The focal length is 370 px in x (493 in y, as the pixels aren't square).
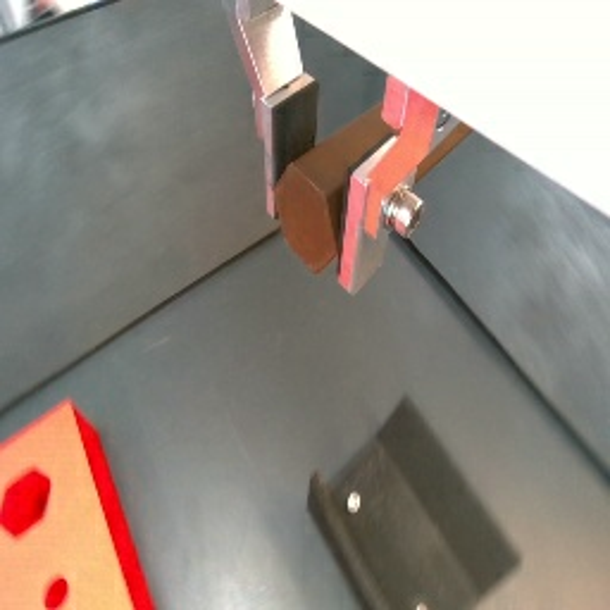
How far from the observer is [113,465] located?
1.067 ft

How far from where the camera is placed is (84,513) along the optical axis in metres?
0.261

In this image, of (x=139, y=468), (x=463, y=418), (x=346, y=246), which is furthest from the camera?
(x=463, y=418)

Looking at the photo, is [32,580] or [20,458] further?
[20,458]

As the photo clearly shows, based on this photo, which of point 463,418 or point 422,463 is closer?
point 422,463

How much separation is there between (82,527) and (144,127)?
0.877 feet

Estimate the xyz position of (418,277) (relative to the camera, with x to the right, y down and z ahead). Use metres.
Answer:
(0.134, -0.025, 0.417)

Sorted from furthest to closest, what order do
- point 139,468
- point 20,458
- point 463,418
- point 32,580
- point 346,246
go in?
point 463,418
point 139,468
point 20,458
point 32,580
point 346,246

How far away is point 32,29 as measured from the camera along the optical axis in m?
0.317

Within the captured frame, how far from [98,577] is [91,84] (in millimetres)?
308

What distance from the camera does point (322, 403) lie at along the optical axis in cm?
35.2

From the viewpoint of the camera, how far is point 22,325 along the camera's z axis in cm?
33.7

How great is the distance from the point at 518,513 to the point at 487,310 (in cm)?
14.4

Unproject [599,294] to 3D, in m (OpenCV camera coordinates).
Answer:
(0.267, -0.009, 0.328)

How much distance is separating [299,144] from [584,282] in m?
0.323

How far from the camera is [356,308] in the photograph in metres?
0.398

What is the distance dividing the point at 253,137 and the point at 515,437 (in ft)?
1.131

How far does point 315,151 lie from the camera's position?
13.6 centimetres

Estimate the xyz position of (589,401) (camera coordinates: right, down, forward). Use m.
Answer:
(0.260, 0.063, 0.329)

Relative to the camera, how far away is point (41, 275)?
33.8 cm

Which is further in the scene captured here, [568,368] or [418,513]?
[568,368]

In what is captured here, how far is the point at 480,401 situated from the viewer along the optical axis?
355 millimetres

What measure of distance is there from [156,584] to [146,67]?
1.127 feet
